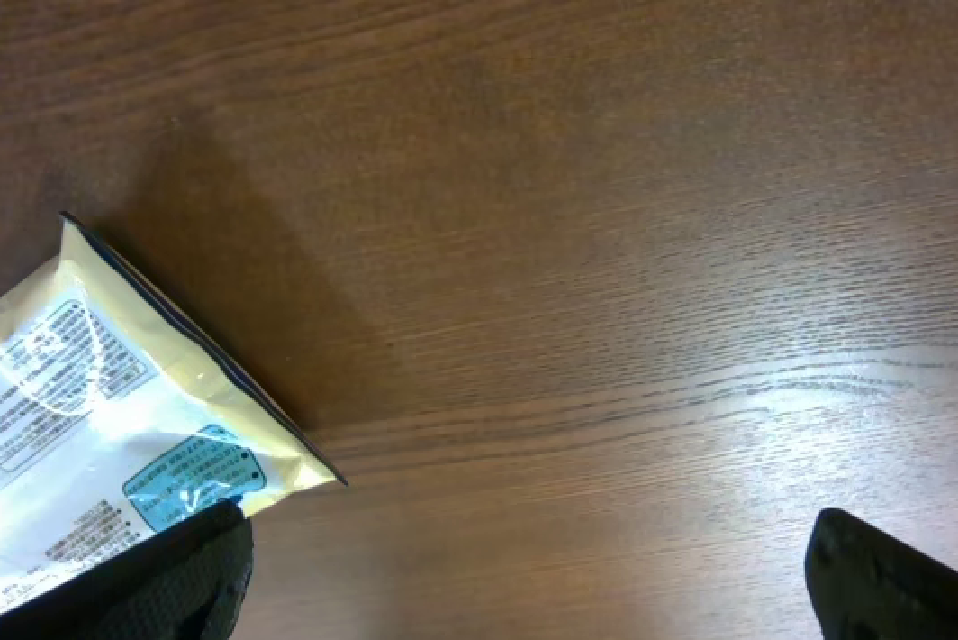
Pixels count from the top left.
Is the packet located at (121, 429) at a distance of less than 3 in from the tips of the gripper fingers?
Answer: Nope
